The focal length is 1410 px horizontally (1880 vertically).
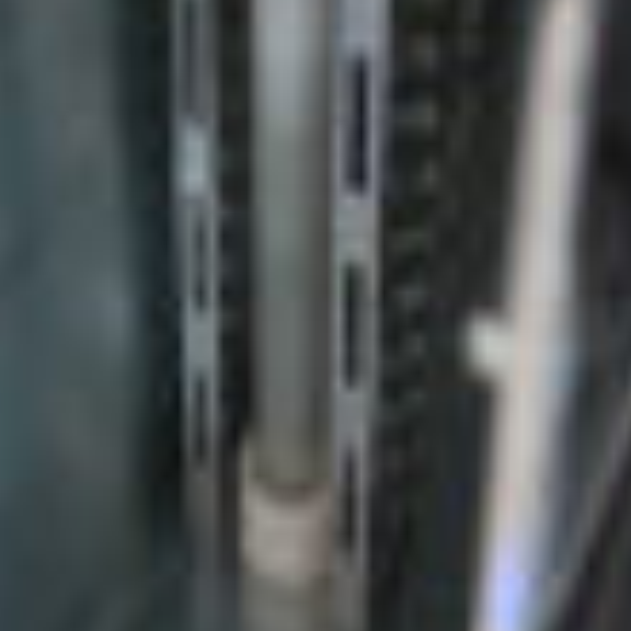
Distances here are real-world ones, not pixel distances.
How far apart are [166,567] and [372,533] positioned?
0.107 ft

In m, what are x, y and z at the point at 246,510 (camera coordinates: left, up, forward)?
(0.010, -0.022, 0.210)

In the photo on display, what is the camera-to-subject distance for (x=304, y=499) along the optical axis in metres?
0.207

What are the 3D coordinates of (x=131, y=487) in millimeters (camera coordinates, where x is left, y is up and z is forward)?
(27, -19, 207)

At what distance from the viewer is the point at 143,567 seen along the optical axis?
21.0 cm

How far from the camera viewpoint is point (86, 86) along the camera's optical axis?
179mm

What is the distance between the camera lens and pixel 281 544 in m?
0.209

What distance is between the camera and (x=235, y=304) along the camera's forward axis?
200 millimetres

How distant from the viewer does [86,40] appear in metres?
0.178

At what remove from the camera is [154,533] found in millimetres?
213

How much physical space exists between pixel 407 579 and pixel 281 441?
0.083 ft

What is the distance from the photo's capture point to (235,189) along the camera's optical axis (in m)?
0.193

